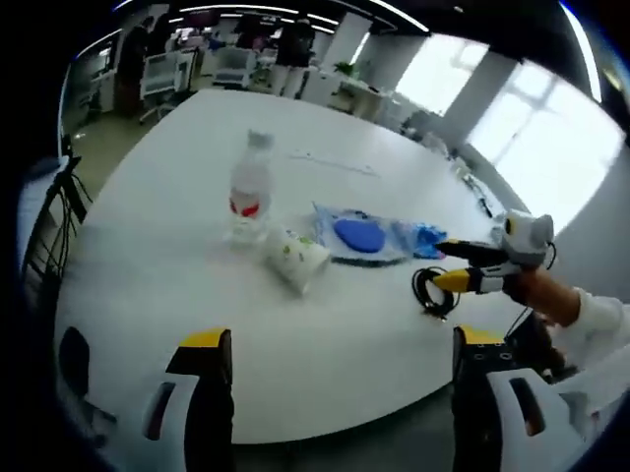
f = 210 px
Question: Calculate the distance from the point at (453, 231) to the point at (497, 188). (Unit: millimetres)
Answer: 2032mm

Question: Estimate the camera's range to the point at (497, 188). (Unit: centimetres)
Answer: 183.1cm

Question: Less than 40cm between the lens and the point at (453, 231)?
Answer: nope

